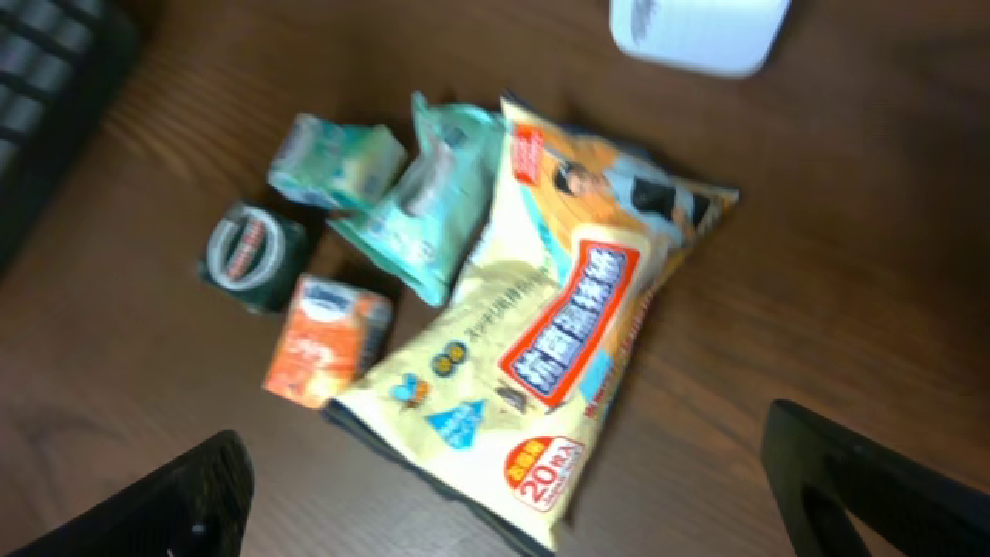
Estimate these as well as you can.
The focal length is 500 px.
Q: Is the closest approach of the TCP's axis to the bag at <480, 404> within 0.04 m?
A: No
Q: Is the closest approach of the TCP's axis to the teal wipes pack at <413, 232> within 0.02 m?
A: No
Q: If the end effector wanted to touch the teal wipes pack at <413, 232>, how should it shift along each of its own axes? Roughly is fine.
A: 0.05 m left / 0.03 m down / 0.20 m forward
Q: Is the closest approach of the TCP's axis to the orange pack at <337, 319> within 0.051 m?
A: No
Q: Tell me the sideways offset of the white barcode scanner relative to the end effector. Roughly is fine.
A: 0.11 m right
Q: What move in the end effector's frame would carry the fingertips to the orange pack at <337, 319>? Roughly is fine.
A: 0.09 m left / 0.07 m down / 0.18 m forward
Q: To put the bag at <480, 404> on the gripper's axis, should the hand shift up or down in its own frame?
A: Down
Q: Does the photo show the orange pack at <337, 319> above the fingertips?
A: Yes
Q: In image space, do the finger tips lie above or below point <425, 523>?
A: Above
